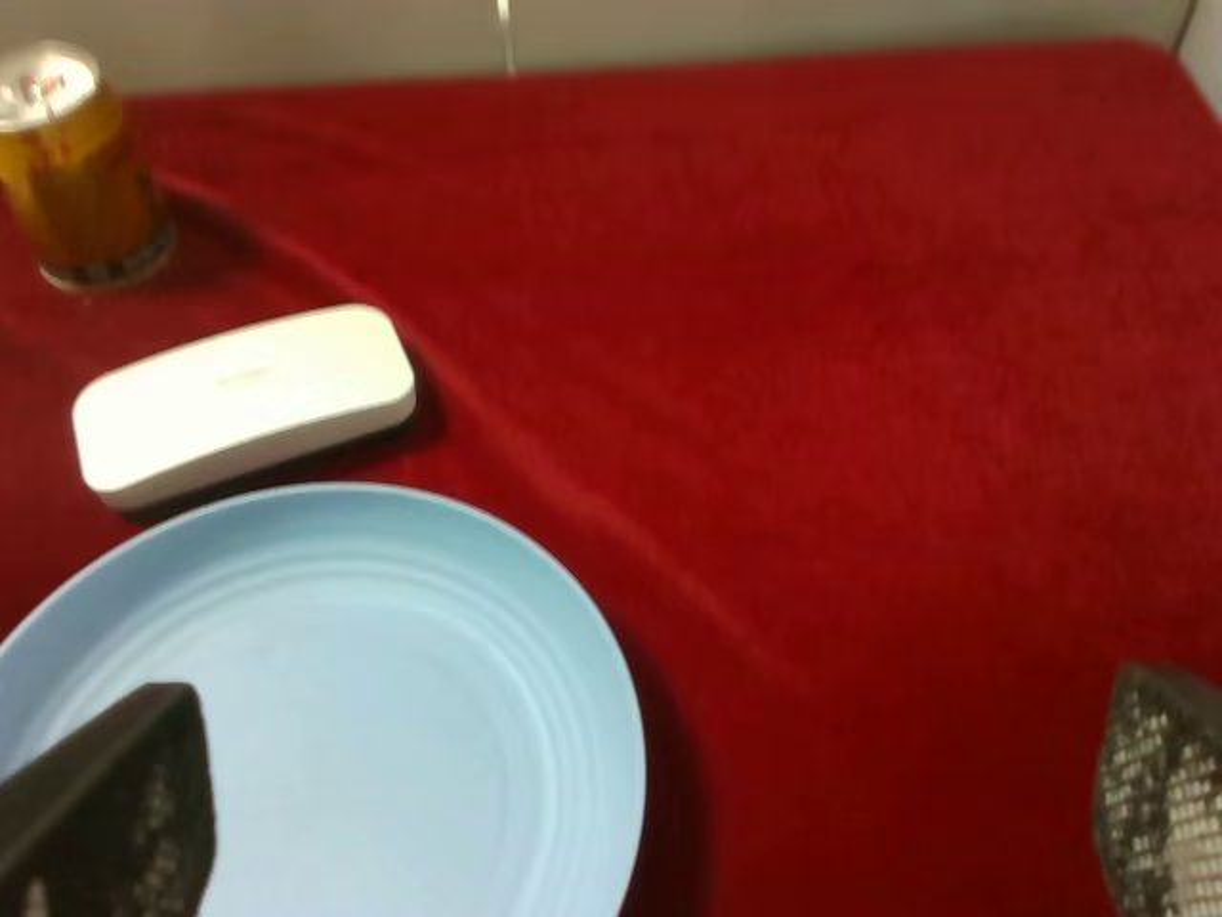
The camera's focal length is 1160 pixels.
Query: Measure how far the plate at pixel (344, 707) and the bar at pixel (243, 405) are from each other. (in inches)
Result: 5 in
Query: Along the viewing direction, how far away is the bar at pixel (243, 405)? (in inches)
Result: 18 in
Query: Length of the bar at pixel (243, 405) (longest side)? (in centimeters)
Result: 13 cm
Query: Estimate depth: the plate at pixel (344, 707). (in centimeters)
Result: 40 cm
